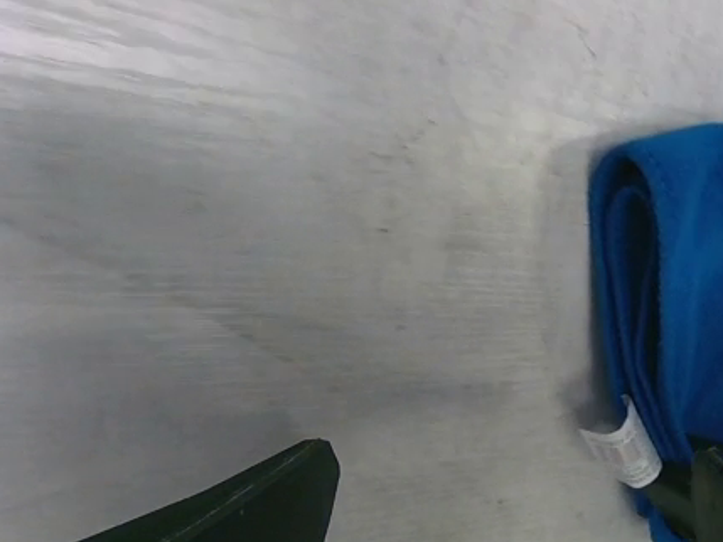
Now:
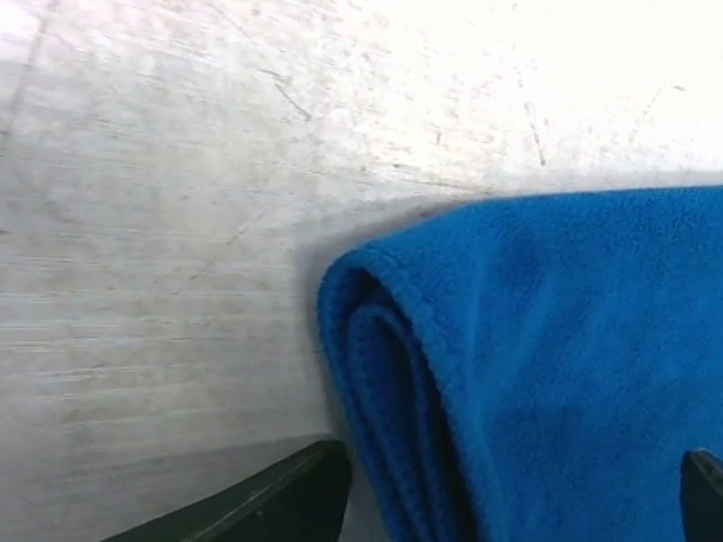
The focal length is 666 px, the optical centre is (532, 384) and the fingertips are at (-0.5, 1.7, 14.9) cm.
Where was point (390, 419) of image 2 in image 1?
[623, 268]
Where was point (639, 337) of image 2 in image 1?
out of view
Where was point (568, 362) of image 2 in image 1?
out of view
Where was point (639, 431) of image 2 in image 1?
out of view
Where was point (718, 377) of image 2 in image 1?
out of view
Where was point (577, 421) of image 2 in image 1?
out of view
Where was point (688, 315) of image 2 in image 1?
out of view
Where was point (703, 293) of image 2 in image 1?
out of view
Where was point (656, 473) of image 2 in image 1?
out of view
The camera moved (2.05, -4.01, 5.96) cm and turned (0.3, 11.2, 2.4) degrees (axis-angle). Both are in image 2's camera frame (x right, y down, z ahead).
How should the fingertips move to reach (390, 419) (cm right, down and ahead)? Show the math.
In image 1: (623, 268)
Lens distortion: small
Without the rotation = (623, 268) rotated by (-0.3, -11.2, -2.4) degrees = (487, 271)
Parallax in y = 271 - 419 = -148 px
Pixels from centre = 271 - 384 = -113 px
Depth = (focal length × move down - pixels from centre × move ahead) / parallax = (666 × (-4.01) - (-113) × 5.96) / (-148) = (-2670.66 - (-673.48)) / (-148) = -1997.18 / (-148) = 13.5 cm
Right of the camera = (x - centre x) × depth / focal length = (390 - 532) × 13.5 / 666 = -2.9 cm
Down from the camera = (y - centre y) × depth / focal length = (419 - 384) × 13.5 / 666 = 0.7 cm
Offset = (right, down, depth) - fingertips = (-2.9, 0.7, 13.5) - (-0.5, 1.7, 14.9) = (-2.4, -1.0, -1.4) cm
Is that point where the fingertips would close? maybe
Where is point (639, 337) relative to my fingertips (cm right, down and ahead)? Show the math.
In image 1: out of view, so can't triangulate
Depth by eye ≈ 19.9 cm
Right of the camera = (x - centre x) × depth / focal length = (639 - 532) × 19.9 / 666 = 3.2 cm
Down from the camera = (y - centre y) × depth / focal length = (337 - 384) × 19.9 / 666 = -1.4 cm
Offset = (right, down, depth) - fingertips = (3.2, -1.4, 19.9) - (-0.5, 1.7, 14.9) = (3.7, -3.1, 5.0) cm
Is that point where the fingertips would close? no
